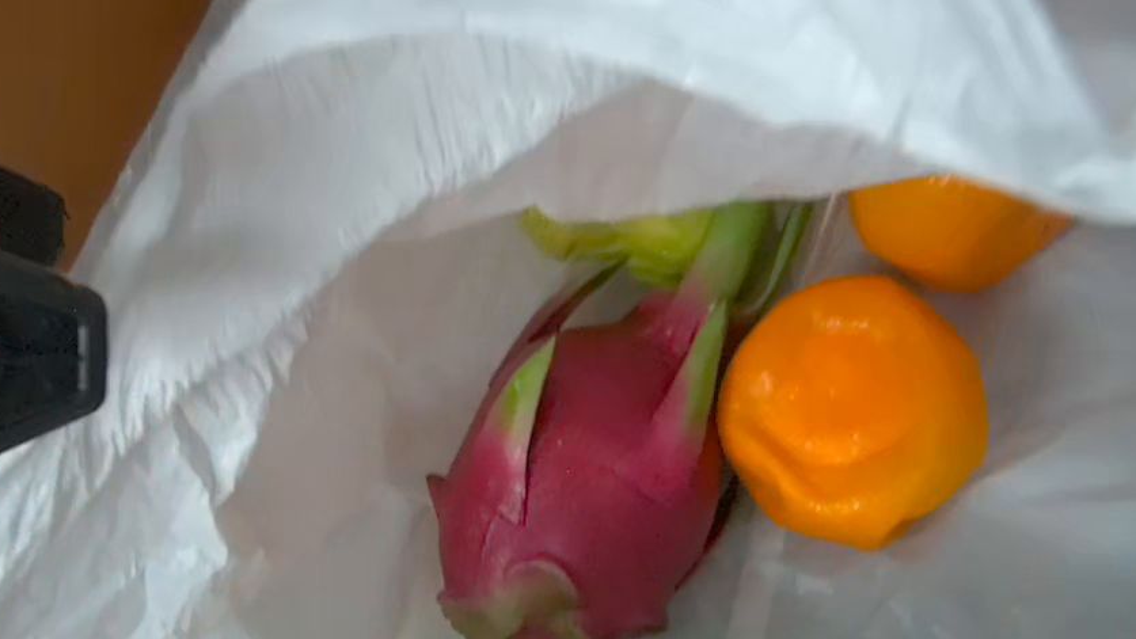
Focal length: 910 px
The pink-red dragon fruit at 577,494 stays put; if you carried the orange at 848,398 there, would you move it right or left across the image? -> Left.
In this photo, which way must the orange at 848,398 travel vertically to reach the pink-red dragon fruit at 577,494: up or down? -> Down.
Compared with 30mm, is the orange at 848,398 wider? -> Yes.
